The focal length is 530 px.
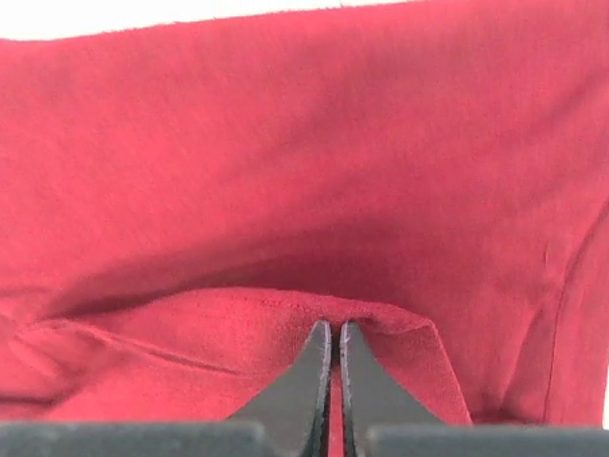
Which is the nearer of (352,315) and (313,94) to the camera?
(352,315)

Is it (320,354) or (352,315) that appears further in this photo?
(352,315)

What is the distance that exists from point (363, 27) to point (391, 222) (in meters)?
0.07

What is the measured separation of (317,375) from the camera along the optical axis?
10.0cm

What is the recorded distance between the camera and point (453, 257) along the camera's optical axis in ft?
0.66

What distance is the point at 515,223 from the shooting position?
19.1 centimetres

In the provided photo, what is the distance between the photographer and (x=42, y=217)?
0.766 ft

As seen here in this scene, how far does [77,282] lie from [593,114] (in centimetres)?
21.6

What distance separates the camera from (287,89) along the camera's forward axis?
0.660 feet

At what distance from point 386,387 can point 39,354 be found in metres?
0.21

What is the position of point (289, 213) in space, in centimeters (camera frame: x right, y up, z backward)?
(-0.5, 0.6, -21.0)

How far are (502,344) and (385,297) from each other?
51mm

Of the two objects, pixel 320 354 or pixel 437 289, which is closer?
pixel 320 354

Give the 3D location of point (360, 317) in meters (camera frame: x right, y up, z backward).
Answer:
(0.018, -0.028, -0.163)

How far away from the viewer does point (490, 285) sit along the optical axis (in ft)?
0.66

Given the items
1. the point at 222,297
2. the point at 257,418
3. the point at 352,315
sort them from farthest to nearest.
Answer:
the point at 222,297, the point at 352,315, the point at 257,418

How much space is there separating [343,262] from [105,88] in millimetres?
116

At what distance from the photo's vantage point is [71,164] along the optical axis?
226 millimetres

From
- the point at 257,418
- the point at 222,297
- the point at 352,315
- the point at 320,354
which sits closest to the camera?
the point at 257,418

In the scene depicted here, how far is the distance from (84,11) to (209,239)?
0.10 m

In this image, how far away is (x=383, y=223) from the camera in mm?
204

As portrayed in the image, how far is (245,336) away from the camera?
18.2 centimetres

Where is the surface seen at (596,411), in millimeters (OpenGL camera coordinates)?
(121, -76, -206)
